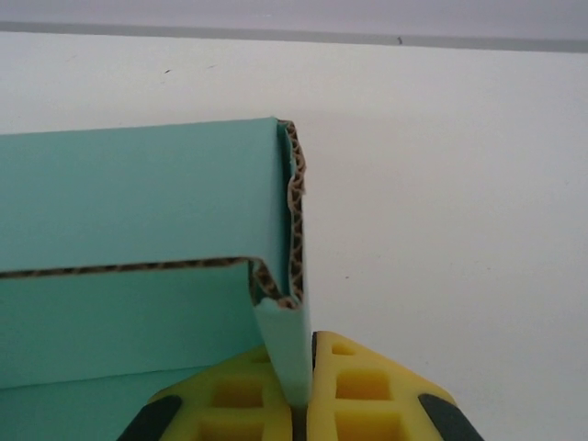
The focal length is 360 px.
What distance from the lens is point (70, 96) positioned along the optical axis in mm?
348

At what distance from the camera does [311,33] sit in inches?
14.87

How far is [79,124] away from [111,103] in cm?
3.5

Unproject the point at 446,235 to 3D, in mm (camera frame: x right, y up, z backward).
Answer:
(109, -11, -259)

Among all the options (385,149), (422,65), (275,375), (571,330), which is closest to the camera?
(275,375)

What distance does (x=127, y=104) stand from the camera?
1.110ft

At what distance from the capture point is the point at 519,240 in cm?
25.4

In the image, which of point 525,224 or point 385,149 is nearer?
point 525,224

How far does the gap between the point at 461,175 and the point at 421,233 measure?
0.210ft

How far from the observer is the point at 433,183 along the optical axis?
0.28 meters

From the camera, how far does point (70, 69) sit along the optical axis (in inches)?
14.43

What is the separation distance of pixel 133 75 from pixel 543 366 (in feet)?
1.36

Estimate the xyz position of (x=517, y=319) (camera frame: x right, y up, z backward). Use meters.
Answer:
(0.143, -0.064, -0.230)

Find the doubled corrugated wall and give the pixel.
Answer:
(287, 302)

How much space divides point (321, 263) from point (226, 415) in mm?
199

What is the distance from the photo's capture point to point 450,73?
333 mm

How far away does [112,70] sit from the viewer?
0.36 m

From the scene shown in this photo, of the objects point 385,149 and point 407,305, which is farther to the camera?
point 385,149
